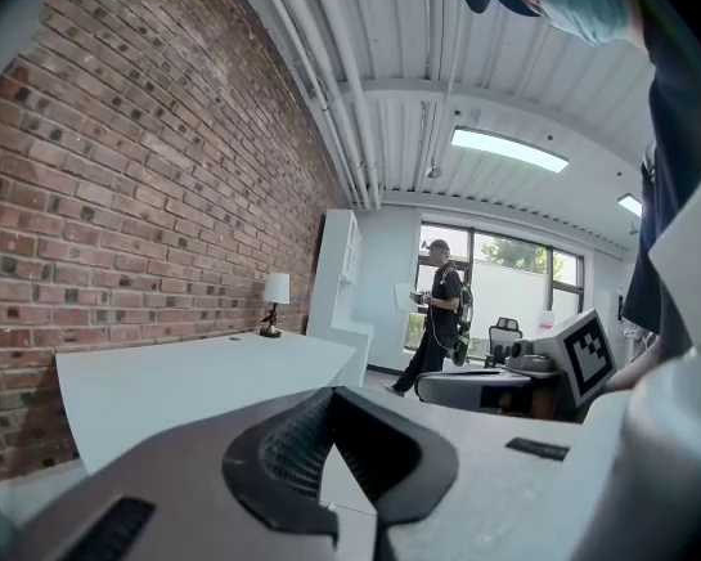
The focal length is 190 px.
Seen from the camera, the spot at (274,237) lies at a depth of 1.25 m.
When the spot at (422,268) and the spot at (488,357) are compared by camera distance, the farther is the spot at (422,268).
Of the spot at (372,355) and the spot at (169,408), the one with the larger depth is the spot at (372,355).
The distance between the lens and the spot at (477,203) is 2.90 m.
